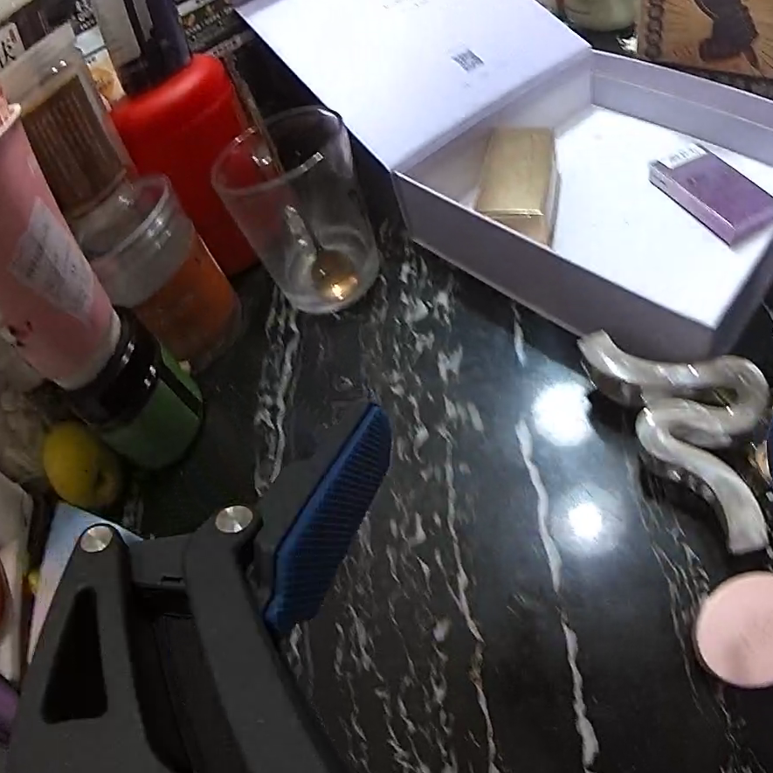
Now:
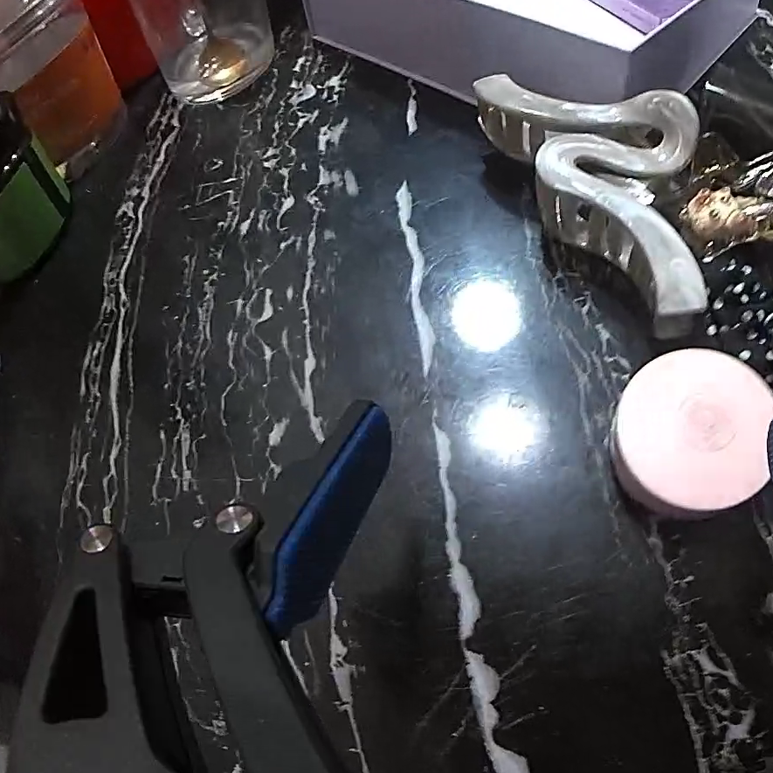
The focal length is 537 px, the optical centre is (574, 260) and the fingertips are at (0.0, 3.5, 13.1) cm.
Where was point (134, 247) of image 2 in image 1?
[281, 459]
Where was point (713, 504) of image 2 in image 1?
[765, 681]
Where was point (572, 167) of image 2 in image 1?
[666, 435]
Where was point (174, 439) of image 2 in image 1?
[350, 631]
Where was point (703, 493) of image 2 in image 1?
[758, 673]
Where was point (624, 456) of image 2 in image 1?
[703, 652]
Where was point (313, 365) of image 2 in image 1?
[465, 581]
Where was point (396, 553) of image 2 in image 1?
[537, 710]
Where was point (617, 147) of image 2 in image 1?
[701, 410]
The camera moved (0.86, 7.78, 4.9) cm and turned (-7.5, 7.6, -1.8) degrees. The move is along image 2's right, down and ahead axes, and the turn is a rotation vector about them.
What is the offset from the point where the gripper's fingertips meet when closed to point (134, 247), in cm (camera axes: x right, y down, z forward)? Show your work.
Same point in image 1: (281, 459)
Lens distortion: too large to triangulate
Estimated depth ~ 18.7 cm
Right of the camera ~ -20.4 cm
Down from the camera ~ -0.6 cm
Offset = (right, down, depth) - fingertips = (-20.4, -0.6, 18.7) - (0.0, 3.5, 13.1) = (-20.4, -4.1, 5.6) cm
Would the fingertips close on that exact spot? no
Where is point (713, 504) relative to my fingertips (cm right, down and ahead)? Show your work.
Same point in image 1: (765, 681)
Lens distortion: too large to triangulate
Estimated depth ~ 12.9 cm
Right of the camera ~ 3.7 cm
Down from the camera ~ 6.5 cm
Offset = (right, down, depth) - fingertips = (3.7, 6.5, 12.9) - (0.0, 3.5, 13.1) = (3.7, 3.0, -0.2) cm
Would the fingertips close on that exact spot? no
